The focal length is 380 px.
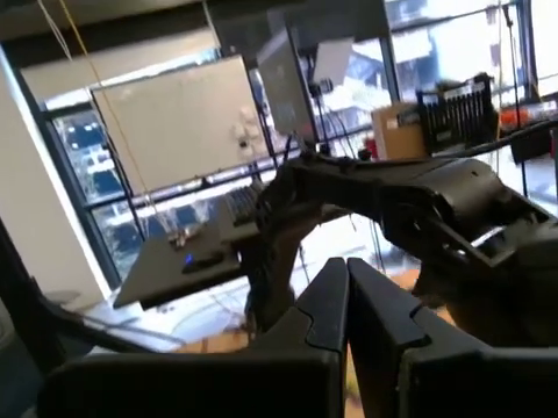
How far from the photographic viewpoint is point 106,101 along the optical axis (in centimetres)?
296.6

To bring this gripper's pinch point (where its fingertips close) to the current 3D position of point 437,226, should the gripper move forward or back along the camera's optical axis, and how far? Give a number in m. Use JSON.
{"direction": "forward", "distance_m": 0.123}

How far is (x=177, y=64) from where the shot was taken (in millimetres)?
3455

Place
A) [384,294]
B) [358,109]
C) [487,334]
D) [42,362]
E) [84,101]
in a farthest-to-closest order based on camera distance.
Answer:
[358,109] > [84,101] > [42,362] > [487,334] > [384,294]

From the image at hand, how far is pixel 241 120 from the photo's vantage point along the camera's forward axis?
320.3 cm

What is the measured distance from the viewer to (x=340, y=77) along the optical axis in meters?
3.326

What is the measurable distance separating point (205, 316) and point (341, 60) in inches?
94.96

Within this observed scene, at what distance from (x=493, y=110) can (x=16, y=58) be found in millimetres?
3683

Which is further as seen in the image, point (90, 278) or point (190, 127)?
point (90, 278)

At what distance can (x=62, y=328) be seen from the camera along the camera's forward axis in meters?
0.647

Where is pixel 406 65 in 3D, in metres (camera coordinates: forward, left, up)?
(3.801, -1.327, 1.494)

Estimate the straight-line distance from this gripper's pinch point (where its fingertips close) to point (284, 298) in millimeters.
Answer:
517

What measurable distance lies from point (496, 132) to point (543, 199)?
1287 mm

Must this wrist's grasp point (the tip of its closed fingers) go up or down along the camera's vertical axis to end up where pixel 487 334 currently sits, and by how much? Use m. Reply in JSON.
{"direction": "down", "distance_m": 0.058}

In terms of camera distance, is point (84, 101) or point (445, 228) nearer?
point (445, 228)

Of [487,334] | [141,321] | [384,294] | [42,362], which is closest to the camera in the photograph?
[384,294]

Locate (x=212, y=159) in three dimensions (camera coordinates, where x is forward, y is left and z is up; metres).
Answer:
(3.219, 0.548, 0.413)

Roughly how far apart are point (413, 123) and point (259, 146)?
1.403 m

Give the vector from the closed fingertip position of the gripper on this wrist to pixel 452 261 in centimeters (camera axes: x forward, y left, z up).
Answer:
(11.3, -8.5, -1.4)

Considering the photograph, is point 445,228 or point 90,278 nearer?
point 445,228

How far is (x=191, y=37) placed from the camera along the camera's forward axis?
3426 mm

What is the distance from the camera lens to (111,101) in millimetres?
2974

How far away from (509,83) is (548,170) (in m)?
1.138

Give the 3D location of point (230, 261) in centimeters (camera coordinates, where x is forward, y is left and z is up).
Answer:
(112.4, 13.8, -15.5)

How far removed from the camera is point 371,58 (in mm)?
3726

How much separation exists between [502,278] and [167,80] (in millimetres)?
3186

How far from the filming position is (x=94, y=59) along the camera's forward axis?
335.5 centimetres
